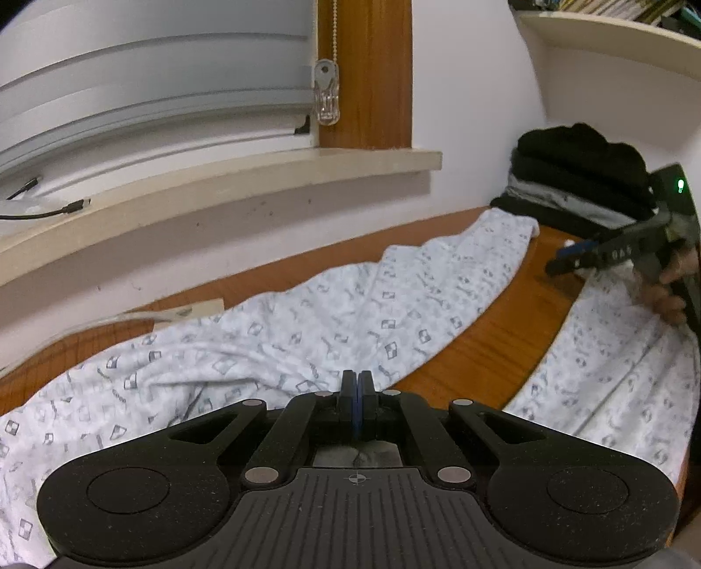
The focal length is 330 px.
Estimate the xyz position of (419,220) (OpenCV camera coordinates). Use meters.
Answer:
(0.094, -0.123, 0.493)

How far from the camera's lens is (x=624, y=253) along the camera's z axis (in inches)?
9.06

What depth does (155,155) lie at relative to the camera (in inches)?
11.83

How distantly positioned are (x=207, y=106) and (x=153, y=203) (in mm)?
166

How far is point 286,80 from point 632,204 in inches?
25.25

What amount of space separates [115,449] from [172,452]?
1.6 centimetres

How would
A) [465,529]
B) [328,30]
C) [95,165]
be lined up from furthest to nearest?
[328,30] > [95,165] > [465,529]

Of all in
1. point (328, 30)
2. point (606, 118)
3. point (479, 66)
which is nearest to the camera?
point (328, 30)

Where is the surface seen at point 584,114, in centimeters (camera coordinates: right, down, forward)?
(59.5, -48.7, 60.5)

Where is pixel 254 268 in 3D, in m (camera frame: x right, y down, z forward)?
(-0.113, -0.034, 0.346)

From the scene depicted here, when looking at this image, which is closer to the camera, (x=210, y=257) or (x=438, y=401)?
(x=438, y=401)

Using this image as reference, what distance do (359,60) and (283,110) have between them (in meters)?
0.121

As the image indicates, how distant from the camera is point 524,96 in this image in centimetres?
57.1

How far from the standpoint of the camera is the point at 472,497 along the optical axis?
0.051m

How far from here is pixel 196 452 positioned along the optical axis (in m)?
0.064

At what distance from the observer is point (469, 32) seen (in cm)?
40.1

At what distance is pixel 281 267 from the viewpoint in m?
0.348

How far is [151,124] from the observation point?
0.885 feet

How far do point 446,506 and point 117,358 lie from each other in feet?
0.742

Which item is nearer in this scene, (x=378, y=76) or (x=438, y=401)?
(x=438, y=401)

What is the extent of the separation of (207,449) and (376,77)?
409mm

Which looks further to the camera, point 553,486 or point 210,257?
point 210,257

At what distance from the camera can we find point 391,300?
247 mm
